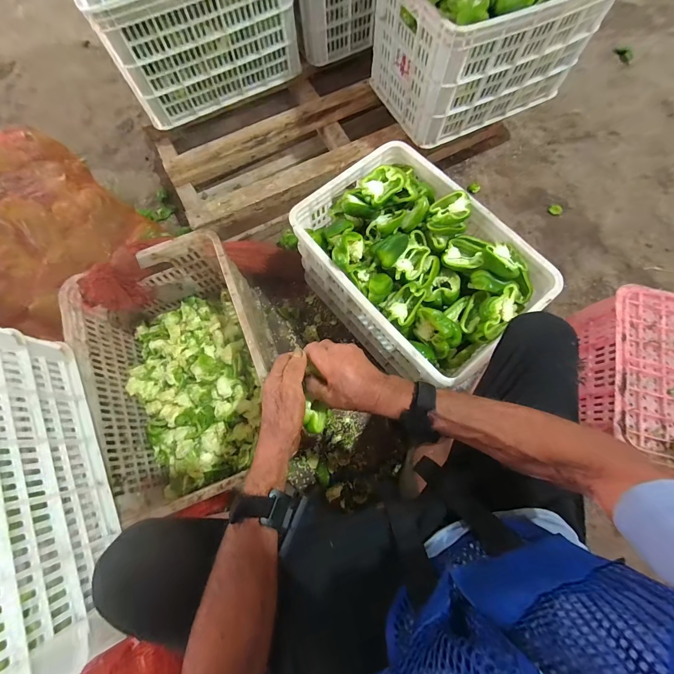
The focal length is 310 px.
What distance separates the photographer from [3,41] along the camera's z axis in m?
1.252

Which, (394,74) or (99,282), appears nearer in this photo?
(99,282)

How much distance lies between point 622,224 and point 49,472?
1.617 metres

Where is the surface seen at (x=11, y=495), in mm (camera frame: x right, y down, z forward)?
(-417, 202, 397)

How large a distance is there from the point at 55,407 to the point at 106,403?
4.51 inches

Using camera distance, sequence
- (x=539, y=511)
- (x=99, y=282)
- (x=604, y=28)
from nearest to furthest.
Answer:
1. (x=539, y=511)
2. (x=99, y=282)
3. (x=604, y=28)

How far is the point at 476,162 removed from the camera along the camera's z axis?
1.050 meters

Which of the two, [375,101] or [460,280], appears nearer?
[460,280]

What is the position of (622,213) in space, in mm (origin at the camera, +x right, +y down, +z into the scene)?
(958, -415, 1039)

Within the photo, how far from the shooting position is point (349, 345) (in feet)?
1.382

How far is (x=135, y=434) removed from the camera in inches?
27.14

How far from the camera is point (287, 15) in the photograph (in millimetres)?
826

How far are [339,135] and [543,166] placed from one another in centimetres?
76.4

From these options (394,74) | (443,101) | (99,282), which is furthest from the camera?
(394,74)

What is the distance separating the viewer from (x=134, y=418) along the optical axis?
27.41 inches

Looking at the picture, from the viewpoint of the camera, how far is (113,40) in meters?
0.713

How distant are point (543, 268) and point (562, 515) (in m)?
0.455

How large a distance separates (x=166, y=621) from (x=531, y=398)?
1.731 feet

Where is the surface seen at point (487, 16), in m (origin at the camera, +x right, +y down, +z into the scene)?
(0.303, -0.643, 0.622)

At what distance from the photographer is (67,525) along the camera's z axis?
0.441m

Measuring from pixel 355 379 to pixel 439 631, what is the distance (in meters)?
0.236

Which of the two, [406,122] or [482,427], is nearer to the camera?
[482,427]

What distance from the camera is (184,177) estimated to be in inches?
36.46
